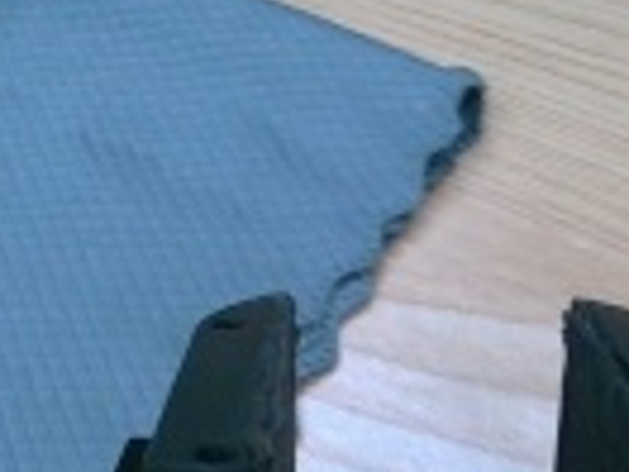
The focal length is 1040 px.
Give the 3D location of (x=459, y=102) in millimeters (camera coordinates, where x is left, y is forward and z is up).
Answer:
(-27, 192, 24)

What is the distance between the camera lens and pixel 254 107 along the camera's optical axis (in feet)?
0.654

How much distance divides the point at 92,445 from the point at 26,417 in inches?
0.51

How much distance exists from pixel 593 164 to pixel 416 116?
32mm

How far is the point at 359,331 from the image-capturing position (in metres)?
0.165

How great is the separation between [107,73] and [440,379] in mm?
97

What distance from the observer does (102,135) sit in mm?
200

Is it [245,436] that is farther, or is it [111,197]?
[111,197]

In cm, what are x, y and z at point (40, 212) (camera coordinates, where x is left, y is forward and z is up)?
(4.9, 18.9, 0.4)

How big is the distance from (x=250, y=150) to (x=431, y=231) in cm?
3.8

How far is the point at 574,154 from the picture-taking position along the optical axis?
184 millimetres

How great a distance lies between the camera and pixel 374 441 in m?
0.151

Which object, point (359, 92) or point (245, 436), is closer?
point (245, 436)

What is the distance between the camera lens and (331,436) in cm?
15.3

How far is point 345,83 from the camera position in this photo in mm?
198

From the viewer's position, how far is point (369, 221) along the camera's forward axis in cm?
17.7

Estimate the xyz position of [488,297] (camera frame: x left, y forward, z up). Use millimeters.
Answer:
(-28, 166, -10)

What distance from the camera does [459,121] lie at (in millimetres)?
189

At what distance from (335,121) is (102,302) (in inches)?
2.15

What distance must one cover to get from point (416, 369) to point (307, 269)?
1.01 inches
